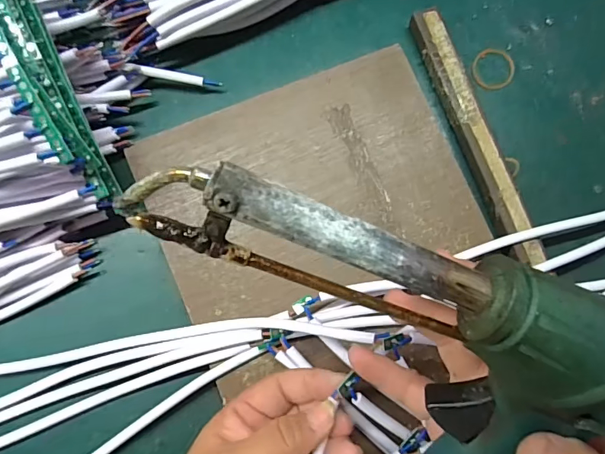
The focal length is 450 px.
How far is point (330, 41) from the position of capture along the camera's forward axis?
0.325 m

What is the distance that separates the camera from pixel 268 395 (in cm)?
24.8

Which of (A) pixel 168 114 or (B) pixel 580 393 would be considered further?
(A) pixel 168 114

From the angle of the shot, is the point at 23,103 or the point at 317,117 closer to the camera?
the point at 23,103

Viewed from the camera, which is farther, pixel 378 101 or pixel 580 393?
pixel 378 101

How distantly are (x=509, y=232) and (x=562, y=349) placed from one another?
17.9cm

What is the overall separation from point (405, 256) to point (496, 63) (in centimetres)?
26.2

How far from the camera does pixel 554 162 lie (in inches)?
12.01

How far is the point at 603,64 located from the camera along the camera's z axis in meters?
0.312

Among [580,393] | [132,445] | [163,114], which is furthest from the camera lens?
[163,114]

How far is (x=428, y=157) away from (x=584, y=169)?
11.7 centimetres

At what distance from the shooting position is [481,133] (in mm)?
293

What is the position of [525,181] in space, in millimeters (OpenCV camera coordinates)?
(158, -32, 302)

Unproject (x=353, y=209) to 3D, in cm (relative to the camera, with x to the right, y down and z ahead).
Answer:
(3.5, -1.2, 29.7)

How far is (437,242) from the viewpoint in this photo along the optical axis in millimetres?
292

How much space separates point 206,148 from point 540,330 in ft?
0.790

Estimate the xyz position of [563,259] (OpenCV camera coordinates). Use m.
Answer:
(0.167, 0.021, 0.270)

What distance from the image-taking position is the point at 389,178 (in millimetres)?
300

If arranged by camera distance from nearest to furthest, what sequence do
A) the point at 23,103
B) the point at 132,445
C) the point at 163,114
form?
the point at 23,103
the point at 132,445
the point at 163,114

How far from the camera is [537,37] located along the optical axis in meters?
0.319

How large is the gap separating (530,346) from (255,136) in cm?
22.9

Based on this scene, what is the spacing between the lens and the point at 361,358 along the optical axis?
23.0cm
